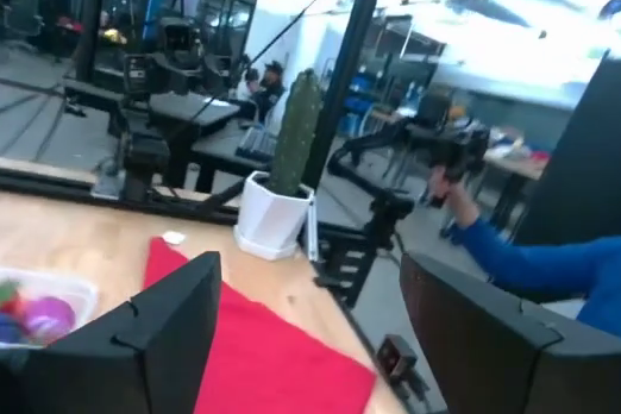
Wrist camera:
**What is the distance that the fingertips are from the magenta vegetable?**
38.8 centimeters

